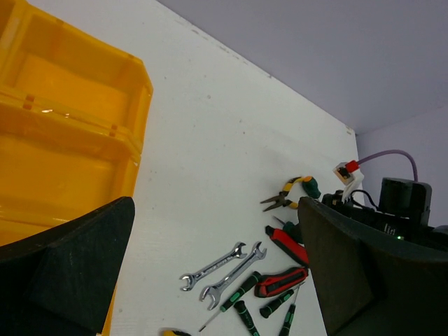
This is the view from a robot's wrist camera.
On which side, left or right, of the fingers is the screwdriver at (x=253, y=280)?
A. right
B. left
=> A. right
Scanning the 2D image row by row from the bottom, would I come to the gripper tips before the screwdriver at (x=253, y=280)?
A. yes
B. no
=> B. no
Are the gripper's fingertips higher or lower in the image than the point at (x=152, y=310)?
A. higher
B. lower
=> A. higher
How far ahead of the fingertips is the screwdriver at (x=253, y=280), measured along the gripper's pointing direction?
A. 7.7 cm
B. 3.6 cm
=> A. 7.7 cm
